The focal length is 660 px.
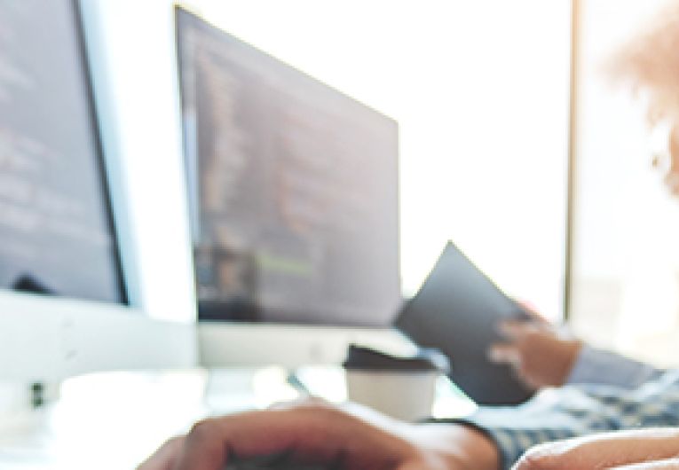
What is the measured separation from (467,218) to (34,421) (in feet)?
2.45

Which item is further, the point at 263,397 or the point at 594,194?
the point at 594,194

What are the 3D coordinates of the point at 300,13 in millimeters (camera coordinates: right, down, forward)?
(-50, -285, 851)

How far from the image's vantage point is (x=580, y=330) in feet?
6.27

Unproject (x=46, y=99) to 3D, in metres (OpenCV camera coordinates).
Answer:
(-0.23, -0.10, 0.51)

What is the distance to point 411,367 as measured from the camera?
650 mm

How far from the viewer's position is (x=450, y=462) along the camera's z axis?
391 mm

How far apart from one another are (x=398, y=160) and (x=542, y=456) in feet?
2.61

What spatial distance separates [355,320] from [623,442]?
664 millimetres

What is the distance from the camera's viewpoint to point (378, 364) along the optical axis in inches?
25.6

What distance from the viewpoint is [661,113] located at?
691 millimetres

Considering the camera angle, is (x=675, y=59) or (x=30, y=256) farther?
(x=675, y=59)

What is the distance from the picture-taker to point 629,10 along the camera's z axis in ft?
4.58

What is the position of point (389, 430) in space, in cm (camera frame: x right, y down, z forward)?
(3, 11, 36)

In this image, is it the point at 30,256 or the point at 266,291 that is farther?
the point at 266,291

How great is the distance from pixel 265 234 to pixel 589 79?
141cm

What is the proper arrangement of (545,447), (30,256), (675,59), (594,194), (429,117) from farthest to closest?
(594,194) → (429,117) → (675,59) → (30,256) → (545,447)

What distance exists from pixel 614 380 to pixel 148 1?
2.59ft

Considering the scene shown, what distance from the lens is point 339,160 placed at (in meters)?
0.90

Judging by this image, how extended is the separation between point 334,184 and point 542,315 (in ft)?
1.26

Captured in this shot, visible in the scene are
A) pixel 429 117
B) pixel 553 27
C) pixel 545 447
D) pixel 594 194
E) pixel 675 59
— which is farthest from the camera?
pixel 594 194

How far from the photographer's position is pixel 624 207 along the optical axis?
1818 mm

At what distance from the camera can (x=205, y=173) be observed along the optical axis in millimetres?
692
